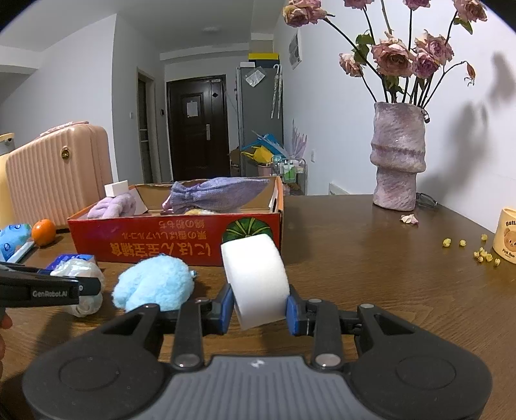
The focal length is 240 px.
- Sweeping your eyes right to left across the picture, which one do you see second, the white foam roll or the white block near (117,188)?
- The white block.
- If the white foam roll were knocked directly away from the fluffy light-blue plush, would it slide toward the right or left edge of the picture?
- Right.
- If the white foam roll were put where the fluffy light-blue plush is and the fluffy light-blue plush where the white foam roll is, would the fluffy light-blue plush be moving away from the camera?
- No.
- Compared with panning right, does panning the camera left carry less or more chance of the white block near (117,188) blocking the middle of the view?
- More.
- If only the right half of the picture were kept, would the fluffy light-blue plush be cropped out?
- Yes.
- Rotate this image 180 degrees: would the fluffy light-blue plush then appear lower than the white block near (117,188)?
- No.
